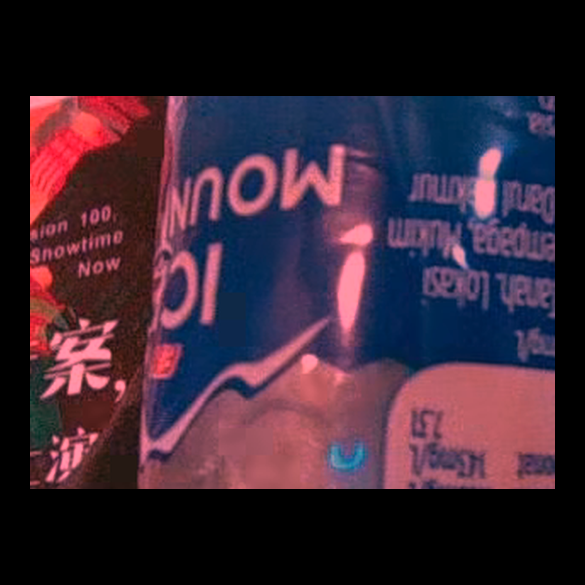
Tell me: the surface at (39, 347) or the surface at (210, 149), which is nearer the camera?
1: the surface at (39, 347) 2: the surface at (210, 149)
2: the surface at (210, 149)
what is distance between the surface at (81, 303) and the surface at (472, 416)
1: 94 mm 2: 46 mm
1: 94 mm
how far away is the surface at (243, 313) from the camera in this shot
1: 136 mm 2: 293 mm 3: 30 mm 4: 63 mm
4: 63 mm
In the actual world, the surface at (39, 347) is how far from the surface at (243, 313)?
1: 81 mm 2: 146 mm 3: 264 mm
1: 81 mm
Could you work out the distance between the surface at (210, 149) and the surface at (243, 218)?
9 mm
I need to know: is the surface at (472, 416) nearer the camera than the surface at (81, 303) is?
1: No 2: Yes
2: Yes
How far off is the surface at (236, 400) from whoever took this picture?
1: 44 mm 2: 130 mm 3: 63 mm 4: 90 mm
3: 63 mm
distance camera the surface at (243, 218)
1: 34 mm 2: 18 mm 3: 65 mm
3: 65 mm
